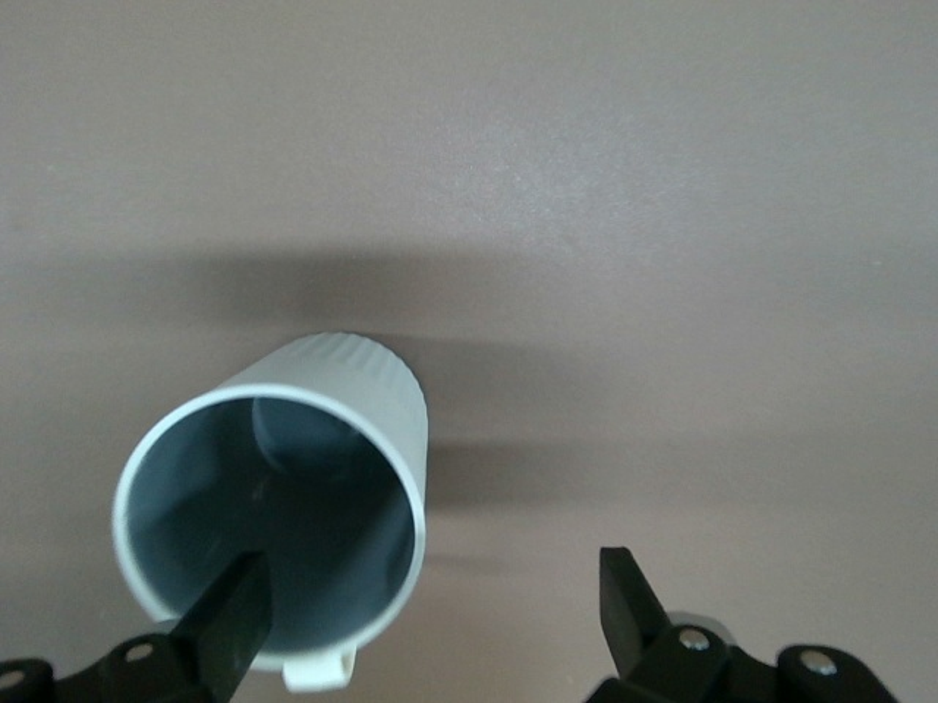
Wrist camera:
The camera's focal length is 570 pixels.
Q1. Compute the lateral displacement of the cup located at [295, 462] from the center of the fingertips.
A1. left 0.06 meters

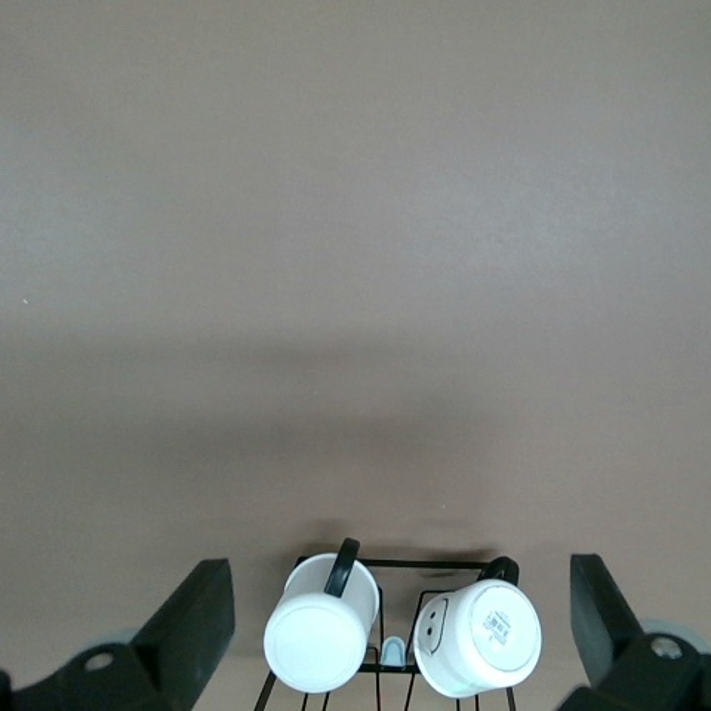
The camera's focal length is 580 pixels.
Q2. Compute the lateral displacement of the cup located at [316, 633] from the center of the fingertips.
A2. left 0.09 meters

